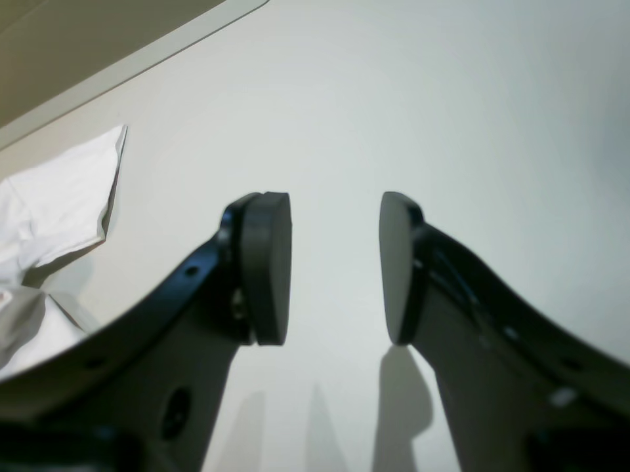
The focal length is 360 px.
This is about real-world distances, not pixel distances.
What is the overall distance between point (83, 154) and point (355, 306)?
37.1cm

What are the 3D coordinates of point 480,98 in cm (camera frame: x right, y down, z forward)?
(12.7, -10.5, 26.2)

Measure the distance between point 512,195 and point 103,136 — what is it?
1.430 ft

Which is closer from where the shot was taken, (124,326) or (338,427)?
(124,326)

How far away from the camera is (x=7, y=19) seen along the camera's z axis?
1.554 ft

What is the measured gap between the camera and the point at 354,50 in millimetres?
345

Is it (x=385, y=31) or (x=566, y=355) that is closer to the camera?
(x=566, y=355)

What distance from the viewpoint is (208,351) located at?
0.270 ft

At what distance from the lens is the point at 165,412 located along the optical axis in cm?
6.8

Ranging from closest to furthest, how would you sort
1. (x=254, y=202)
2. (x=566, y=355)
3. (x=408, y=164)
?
(x=566, y=355) → (x=254, y=202) → (x=408, y=164)

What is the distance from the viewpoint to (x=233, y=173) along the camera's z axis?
0.324 meters

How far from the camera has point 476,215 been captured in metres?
0.220

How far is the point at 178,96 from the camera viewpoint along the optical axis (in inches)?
16.67

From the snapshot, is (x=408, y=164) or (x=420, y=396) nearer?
(x=420, y=396)

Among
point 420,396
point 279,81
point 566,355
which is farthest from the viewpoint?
point 279,81

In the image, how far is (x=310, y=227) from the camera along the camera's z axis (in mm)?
267

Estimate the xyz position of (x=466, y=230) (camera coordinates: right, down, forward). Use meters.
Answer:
(0.096, -0.004, 0.219)

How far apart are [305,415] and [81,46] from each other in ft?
1.816

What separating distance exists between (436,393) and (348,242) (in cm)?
11.0

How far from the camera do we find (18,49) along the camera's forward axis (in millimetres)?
499

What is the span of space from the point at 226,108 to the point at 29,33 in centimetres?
32.0

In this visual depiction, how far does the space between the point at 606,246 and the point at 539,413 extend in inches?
7.43

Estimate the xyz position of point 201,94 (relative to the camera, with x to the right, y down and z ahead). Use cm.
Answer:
(-12.2, -15.5, 40.7)
